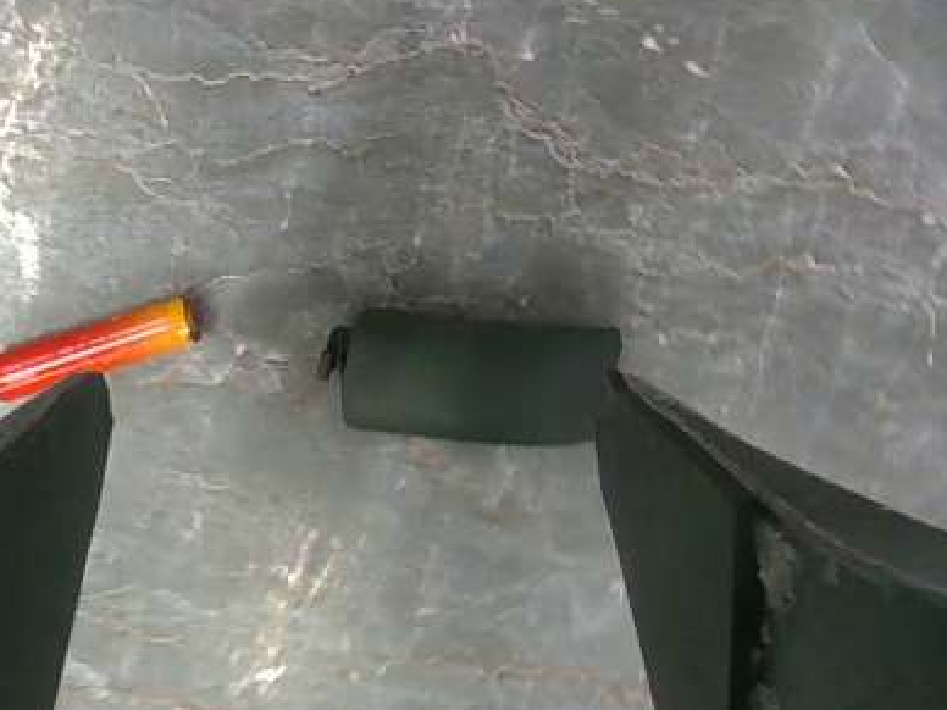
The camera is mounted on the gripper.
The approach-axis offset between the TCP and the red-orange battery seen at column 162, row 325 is 0.03 m.
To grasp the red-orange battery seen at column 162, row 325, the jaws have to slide left.
